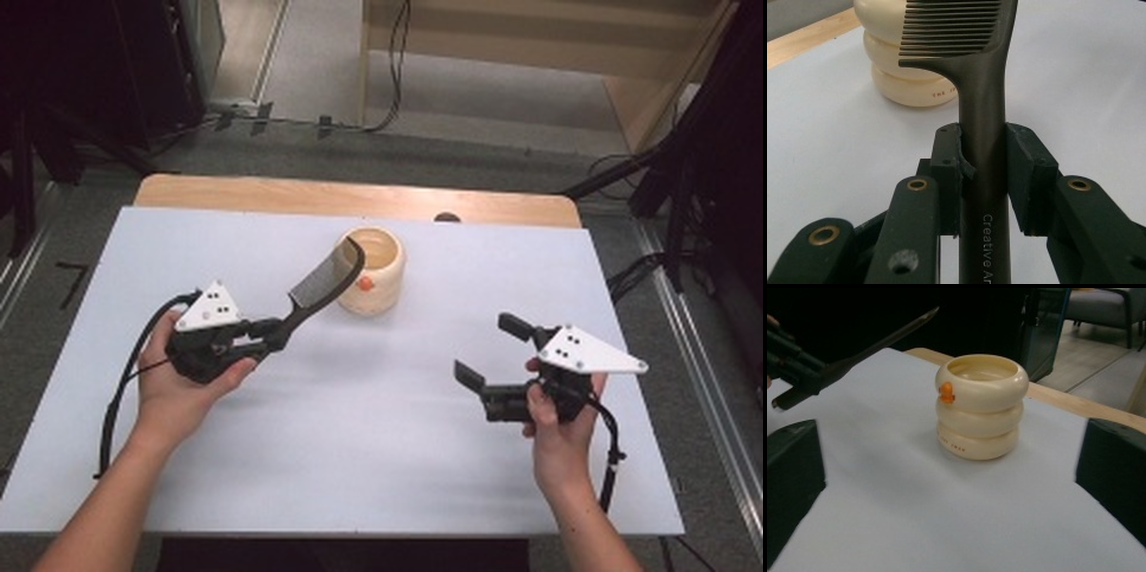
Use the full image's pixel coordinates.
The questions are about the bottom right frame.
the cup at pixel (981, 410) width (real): 9 centimeters.
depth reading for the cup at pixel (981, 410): 27 centimeters.
